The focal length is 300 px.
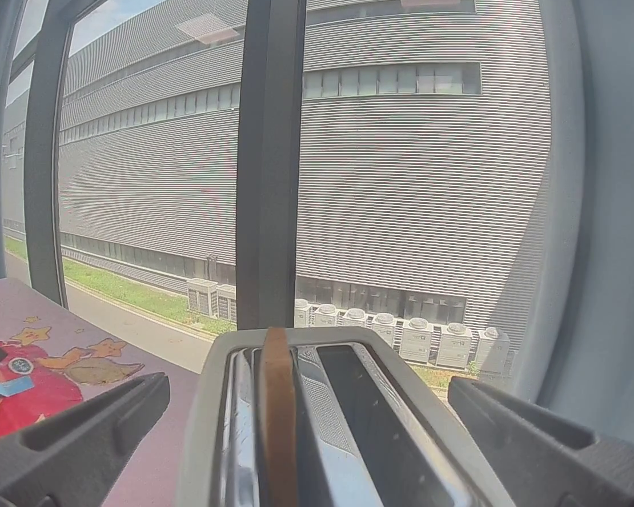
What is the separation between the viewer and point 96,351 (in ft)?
1.354

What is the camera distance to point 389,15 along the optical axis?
0.474 m

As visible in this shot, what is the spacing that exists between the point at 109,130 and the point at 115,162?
0.138 metres

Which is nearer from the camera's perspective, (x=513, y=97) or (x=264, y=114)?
(x=513, y=97)

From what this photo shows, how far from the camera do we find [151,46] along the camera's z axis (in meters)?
0.759

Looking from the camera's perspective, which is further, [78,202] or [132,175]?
[78,202]

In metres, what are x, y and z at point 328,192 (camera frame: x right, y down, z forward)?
(0.022, -0.122, 0.585)

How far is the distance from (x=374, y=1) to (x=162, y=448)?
2.656ft

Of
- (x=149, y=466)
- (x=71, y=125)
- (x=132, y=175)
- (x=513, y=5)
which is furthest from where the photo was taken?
(x=71, y=125)

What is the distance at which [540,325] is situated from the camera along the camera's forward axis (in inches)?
14.84

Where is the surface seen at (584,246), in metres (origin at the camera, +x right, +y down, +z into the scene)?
(0.375, -0.004, 0.331)

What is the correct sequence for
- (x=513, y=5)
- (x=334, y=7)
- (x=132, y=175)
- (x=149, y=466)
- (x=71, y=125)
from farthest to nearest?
(x=71, y=125)
(x=132, y=175)
(x=334, y=7)
(x=513, y=5)
(x=149, y=466)

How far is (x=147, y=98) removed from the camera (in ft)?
2.551

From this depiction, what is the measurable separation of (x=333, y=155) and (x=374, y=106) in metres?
0.124

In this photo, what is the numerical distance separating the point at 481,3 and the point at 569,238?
45.7cm

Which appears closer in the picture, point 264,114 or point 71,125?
point 264,114

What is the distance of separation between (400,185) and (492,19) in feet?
1.218

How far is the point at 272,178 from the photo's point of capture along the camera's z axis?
599mm

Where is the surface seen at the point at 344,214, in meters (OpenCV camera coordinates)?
(0.055, -0.076, 0.579)

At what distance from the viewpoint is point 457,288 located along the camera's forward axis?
0.525 metres

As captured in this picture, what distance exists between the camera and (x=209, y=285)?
0.774 meters

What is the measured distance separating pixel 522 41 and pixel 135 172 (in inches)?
42.11

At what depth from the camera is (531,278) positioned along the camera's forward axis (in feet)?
1.507
